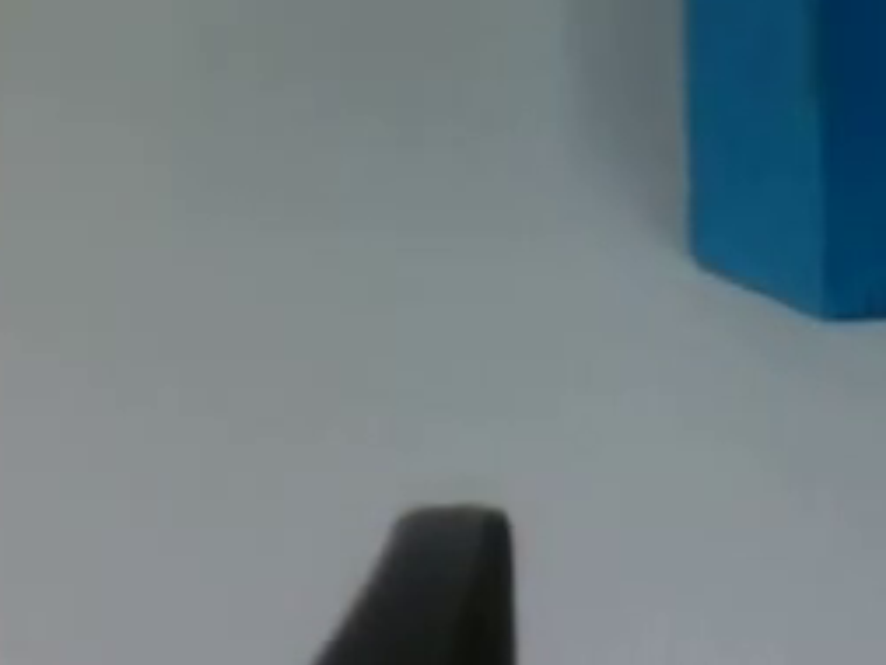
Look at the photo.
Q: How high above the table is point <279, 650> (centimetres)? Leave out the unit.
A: 0.0
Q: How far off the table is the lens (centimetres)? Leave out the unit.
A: 25.9
